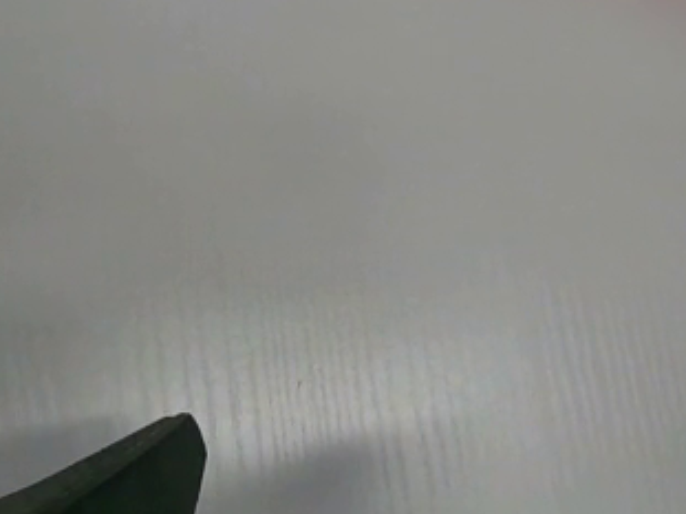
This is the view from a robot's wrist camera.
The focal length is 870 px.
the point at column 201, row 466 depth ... 0.15 metres
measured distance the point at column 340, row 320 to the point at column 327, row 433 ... 0.03 metres
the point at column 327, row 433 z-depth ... 0.20 metres
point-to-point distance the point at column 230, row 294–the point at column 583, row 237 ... 0.10 metres
